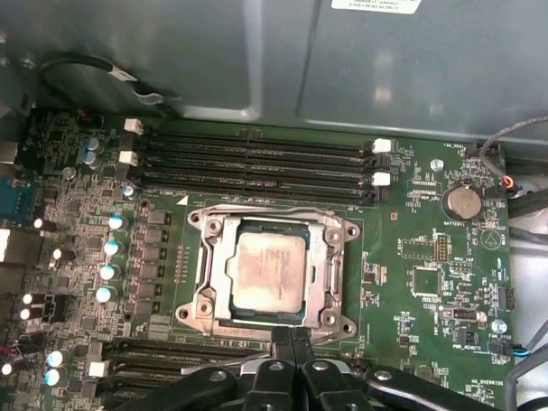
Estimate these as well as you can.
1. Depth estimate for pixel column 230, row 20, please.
14.4 centimetres
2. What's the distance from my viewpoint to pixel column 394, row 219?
21.8 centimetres
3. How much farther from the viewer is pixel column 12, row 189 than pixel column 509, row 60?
5.5 centimetres
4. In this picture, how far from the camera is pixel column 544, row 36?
13.7 centimetres
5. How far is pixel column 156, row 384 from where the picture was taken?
19.4 centimetres
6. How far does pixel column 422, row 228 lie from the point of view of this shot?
21.7 centimetres
